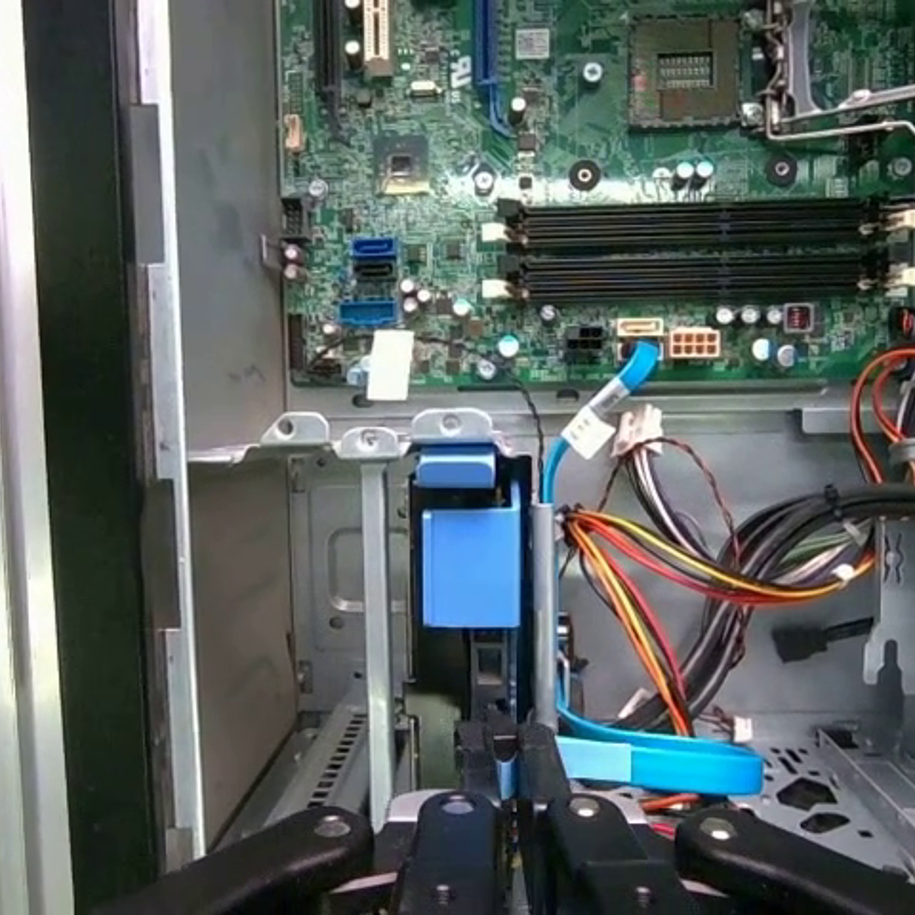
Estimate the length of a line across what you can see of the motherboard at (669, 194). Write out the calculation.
Real span ~ 24.3 cm
Edges: (283, 194), (914, 194)
Apparent span = 914 - 283 = 631 px
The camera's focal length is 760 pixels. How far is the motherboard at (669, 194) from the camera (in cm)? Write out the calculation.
Distance from the camera = focal length * real span / apparent span = 760 * 24.3 / 631 = 29.3 cm
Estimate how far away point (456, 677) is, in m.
0.17
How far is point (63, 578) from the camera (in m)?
0.15
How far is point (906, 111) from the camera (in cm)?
27.4
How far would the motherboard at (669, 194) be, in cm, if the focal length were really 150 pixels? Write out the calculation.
Distance from the camera = focal length * real span / apparent span = 150 * 24.3 / 631 = 5.8 cm
